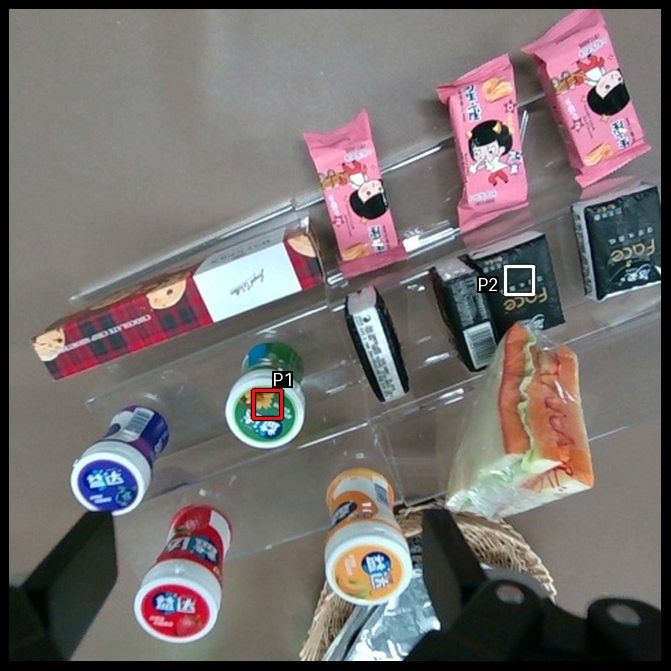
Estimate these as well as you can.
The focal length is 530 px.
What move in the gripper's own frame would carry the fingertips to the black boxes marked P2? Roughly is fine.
6 in to the right, 2 in up and 9 in forward
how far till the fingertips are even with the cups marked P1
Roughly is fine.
about 8 in
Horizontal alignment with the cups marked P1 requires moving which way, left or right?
left
